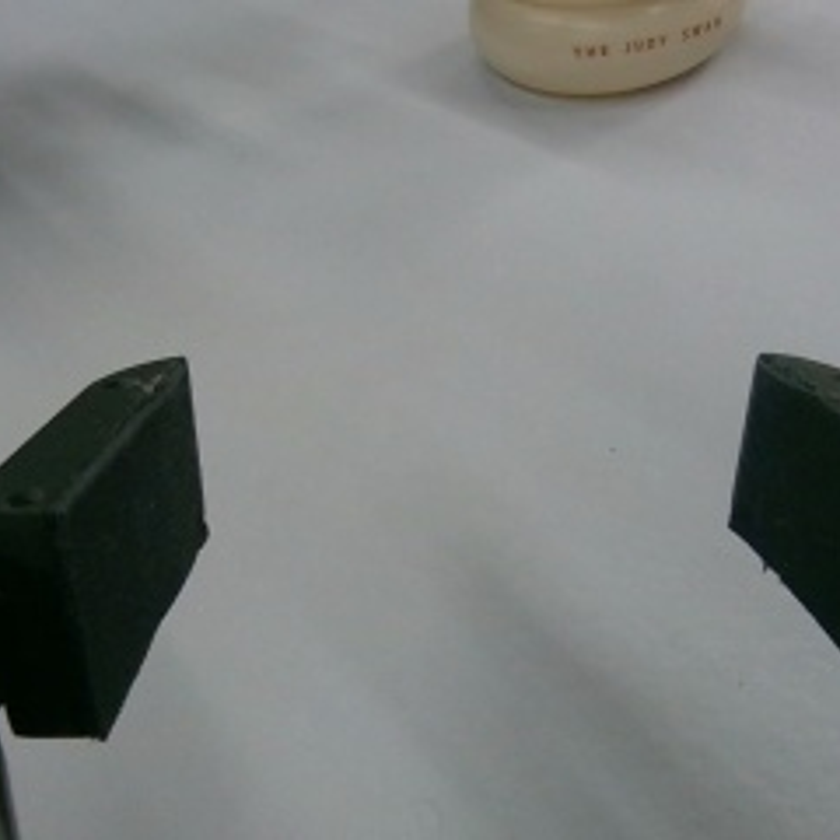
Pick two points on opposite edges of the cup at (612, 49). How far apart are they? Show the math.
Real size ≈ 8.7 cm
Opposite edges: (477, 49), (719, 49)
Size in the image = 719 − 477 = 242 px
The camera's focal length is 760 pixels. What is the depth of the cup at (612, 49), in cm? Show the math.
Depth = focal length × real size ÷ size in the image = 760 × 8.7 ÷ 242 = 27.3 cm
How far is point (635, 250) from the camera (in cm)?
22.4
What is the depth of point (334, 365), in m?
0.214
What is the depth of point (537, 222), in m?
0.240
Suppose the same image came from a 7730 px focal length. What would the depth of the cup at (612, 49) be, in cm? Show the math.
Depth = focal length × real size ÷ size in the image = 7730 × 8.7 ÷ 242 = 277.9 cm
